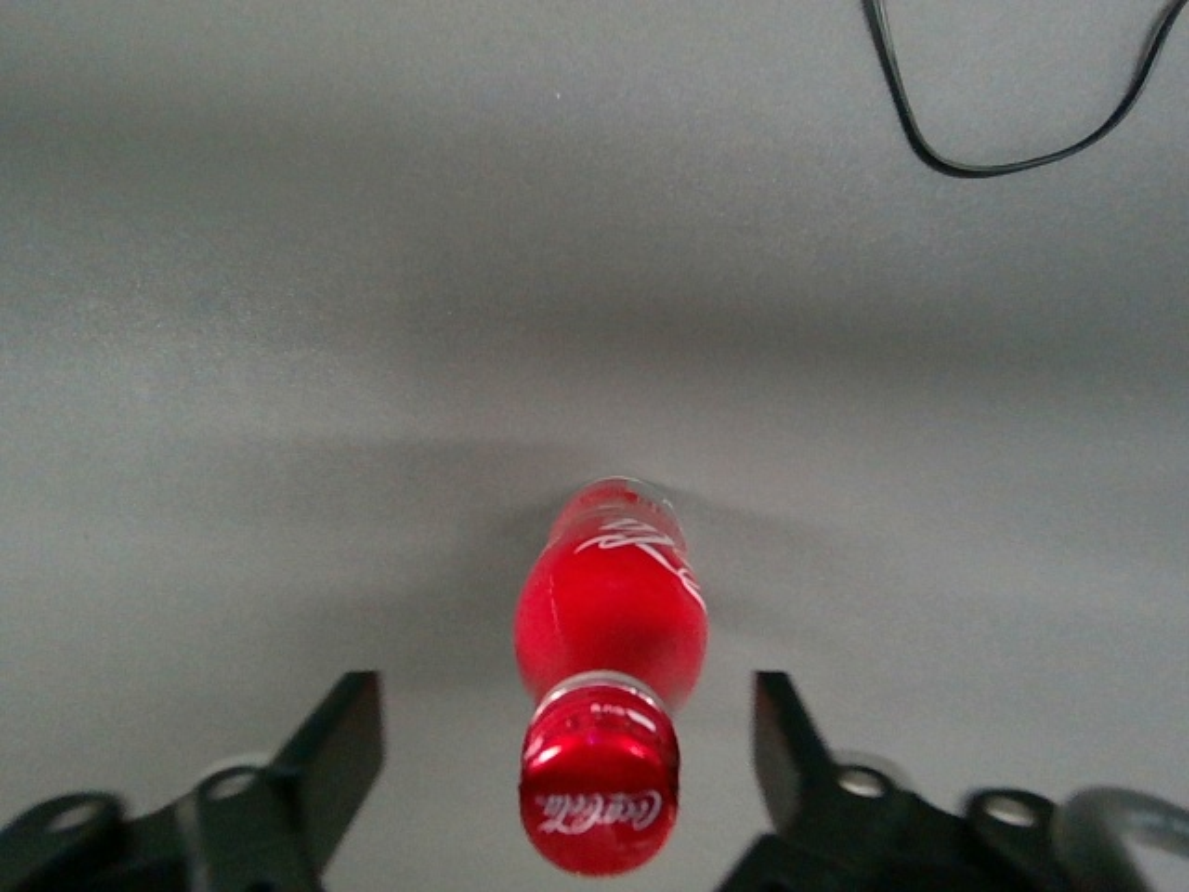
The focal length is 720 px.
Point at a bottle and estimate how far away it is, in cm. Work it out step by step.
Position in the image: (614, 608)
Edge pixels: (522, 676), (697, 676)
Span in the image = 697 - 522 = 175 px
Real span ≈ 4.1 cm
Depth = focal length × real span / span in the image = 720 × 4.1 / 175 = 16.9 cm
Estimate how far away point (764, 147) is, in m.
0.268
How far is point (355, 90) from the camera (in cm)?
26.9
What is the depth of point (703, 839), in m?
0.300
